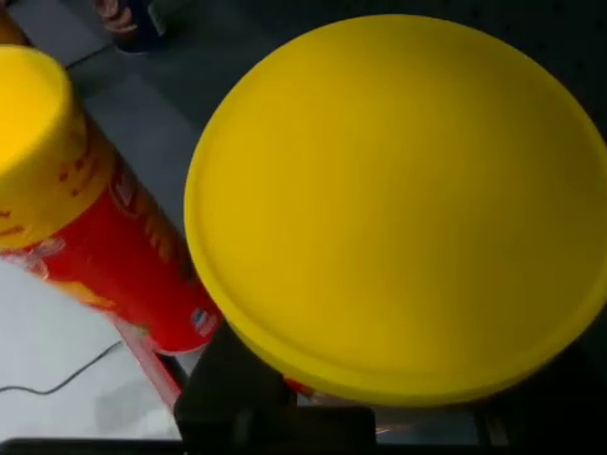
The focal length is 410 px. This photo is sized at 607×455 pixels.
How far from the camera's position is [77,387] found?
0.339 m

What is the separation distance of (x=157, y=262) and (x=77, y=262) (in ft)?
0.139

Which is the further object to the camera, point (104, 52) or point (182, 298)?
point (104, 52)

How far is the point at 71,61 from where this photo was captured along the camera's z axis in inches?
19.63

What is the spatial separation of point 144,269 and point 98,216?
4.5cm

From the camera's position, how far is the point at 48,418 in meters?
0.333

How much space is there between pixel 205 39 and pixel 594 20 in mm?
409

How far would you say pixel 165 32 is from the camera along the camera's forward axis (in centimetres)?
47.7

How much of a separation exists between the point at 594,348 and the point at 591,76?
7.43 inches

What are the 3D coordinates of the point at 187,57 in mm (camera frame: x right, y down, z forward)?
(-131, -194, 484)

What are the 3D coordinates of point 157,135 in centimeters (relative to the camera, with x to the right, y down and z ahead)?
(-14.3, -9.1, 42.3)

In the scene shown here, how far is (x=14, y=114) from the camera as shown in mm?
133

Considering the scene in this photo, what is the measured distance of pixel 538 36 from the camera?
246 millimetres

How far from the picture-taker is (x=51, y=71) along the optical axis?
0.463 ft

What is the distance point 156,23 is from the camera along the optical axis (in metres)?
0.460

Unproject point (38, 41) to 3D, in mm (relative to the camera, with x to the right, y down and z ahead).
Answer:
(-317, -225, 527)

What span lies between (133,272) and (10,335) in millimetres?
253

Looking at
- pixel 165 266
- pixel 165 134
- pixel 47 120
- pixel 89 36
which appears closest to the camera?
pixel 47 120

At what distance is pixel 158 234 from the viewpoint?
20.3cm

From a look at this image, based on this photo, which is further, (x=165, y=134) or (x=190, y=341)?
(x=165, y=134)

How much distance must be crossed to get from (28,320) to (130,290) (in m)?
0.234

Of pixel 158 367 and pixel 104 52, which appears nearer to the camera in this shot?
pixel 158 367

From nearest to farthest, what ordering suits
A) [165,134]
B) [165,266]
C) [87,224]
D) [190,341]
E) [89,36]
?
[87,224], [165,266], [190,341], [165,134], [89,36]
